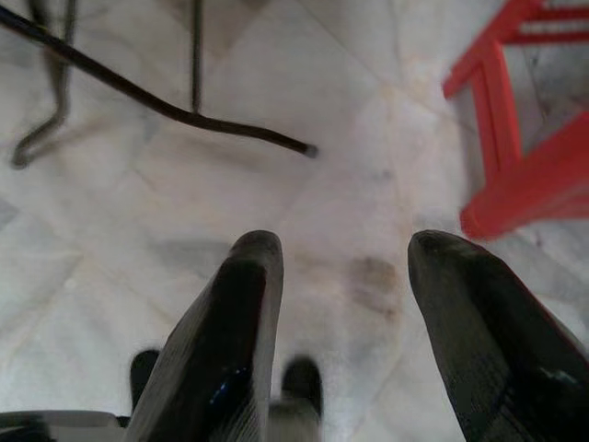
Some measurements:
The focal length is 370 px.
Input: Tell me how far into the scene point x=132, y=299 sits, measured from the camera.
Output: 69.8cm.
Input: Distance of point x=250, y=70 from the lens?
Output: 84.6cm.
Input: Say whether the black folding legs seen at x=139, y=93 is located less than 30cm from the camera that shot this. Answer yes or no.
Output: No.
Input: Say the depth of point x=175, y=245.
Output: 72.0cm.
